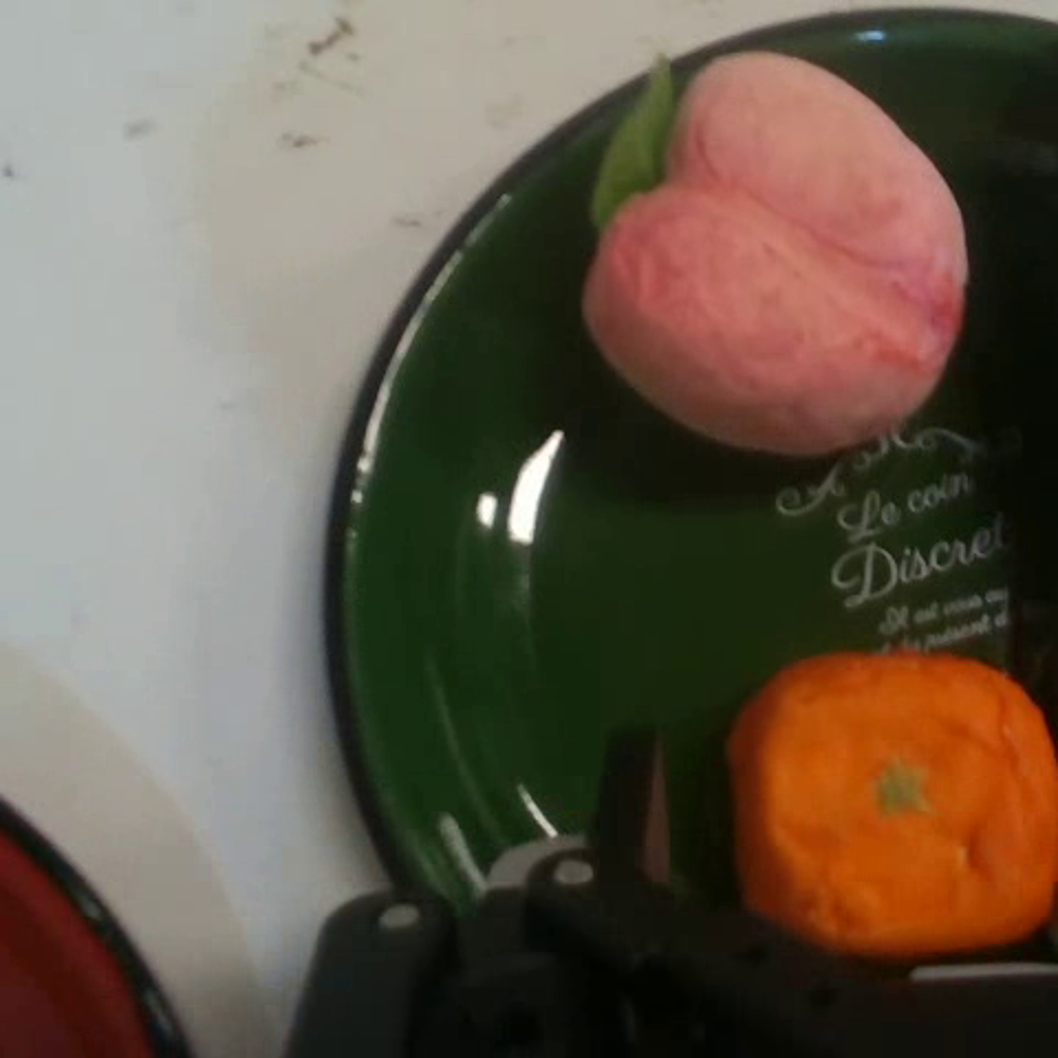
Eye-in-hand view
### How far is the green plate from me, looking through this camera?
27.4 cm from the camera.

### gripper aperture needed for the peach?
I'd estimate 6.0 cm.

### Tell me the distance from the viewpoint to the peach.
Estimated at 22.8 cm.

